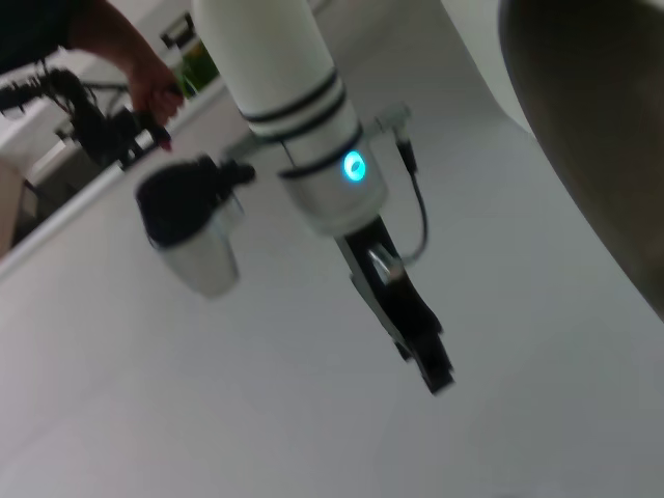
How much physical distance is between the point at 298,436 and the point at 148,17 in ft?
5.154

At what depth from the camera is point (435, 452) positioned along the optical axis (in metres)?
0.649

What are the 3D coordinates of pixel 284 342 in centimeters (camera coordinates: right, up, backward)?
(-5.3, -12.1, -83.6)

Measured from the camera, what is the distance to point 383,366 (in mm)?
739

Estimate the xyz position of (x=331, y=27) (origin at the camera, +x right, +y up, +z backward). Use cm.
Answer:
(1.2, 42.0, -118.9)

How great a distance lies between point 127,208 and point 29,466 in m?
0.486

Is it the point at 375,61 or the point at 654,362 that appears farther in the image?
the point at 375,61

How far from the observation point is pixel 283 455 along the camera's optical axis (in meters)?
0.744

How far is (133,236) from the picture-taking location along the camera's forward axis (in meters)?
1.156

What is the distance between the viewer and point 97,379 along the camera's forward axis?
99.3cm

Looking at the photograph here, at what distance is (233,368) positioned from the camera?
0.859m

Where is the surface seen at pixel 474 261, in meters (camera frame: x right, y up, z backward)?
(0.178, -0.012, -0.752)

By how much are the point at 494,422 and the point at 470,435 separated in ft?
0.089

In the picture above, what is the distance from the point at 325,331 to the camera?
812 millimetres

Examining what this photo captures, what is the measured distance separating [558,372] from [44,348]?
866 millimetres

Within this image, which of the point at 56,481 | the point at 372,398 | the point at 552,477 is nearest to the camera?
the point at 552,477

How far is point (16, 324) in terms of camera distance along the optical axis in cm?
119.4

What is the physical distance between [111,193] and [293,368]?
0.666 meters

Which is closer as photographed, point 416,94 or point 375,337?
point 375,337

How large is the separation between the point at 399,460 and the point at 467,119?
0.475 metres

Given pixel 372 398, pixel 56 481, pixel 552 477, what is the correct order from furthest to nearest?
pixel 56 481 > pixel 372 398 > pixel 552 477

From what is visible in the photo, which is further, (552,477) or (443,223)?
(443,223)

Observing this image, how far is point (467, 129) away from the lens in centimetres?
87.6
